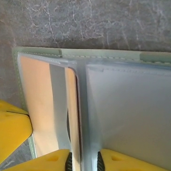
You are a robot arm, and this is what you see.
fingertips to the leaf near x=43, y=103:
4.6 cm
